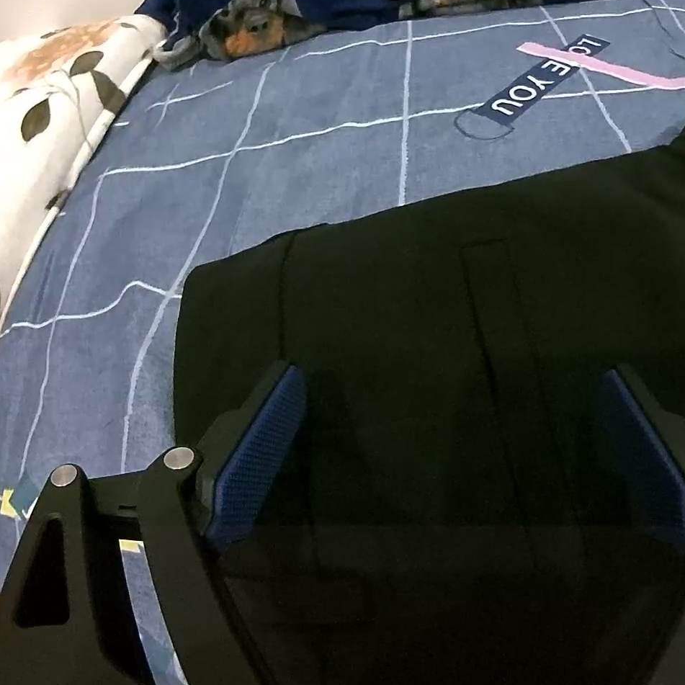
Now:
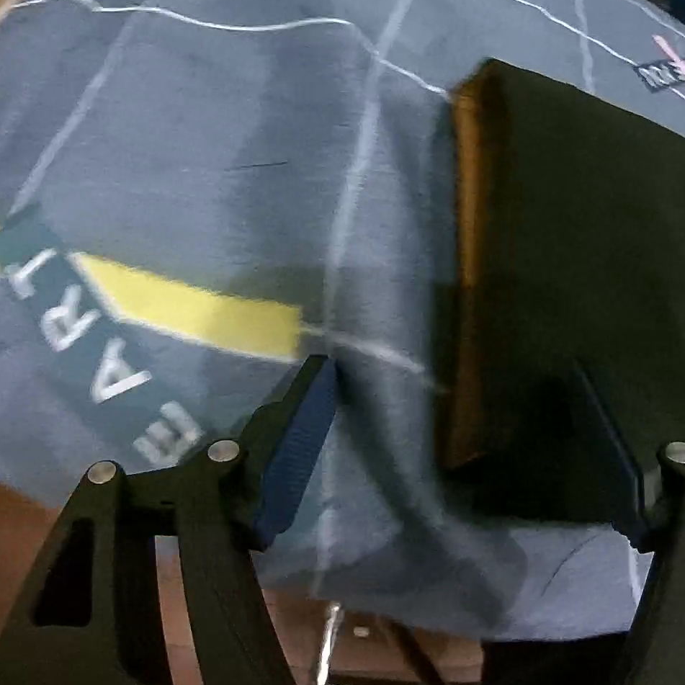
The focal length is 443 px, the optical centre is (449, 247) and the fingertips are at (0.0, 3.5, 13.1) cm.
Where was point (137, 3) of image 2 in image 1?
[53, 315]
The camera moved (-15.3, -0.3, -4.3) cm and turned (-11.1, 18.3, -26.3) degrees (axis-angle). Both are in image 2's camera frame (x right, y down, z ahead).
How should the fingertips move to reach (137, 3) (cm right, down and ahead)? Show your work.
Match in image 1: (53, 315)
Lens distortion: too large to triangulate
Depth by eye ≈ 14.8 cm
Right of the camera ≈ -14.9 cm
Down from the camera ≈ -11.6 cm
From the fingertips = (right, down, depth) − fingertips = (-14.9, -11.6, 14.8) − (0.0, 3.5, 13.1) = (-14.9, -15.1, 1.7) cm
Would the fingertips close on that exact spot? no
